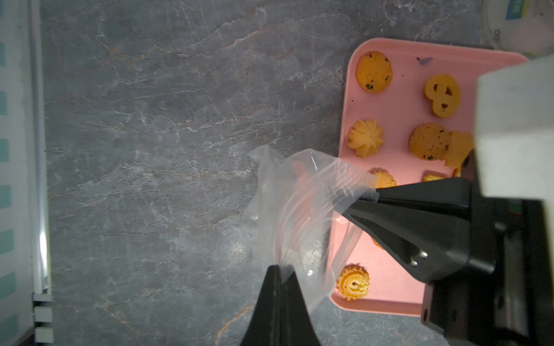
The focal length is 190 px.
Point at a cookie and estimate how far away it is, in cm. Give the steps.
Position in the image: (366, 138)
Edge pixels: (348, 139), (382, 138)
Apparent size = √((382 - 348)² + (139 - 138)²) = 34 px
Physical size ≈ 4.0 cm
Distance = focal length × physical size / apparent size = 190 × 4.0 / 34 = 22.4 cm
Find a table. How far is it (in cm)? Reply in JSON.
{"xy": [150, 150], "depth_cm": 24.1}
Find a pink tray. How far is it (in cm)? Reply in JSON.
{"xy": [402, 99], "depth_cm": 23.5}
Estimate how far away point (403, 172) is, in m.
0.241
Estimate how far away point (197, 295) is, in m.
0.255
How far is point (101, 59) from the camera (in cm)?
23.2
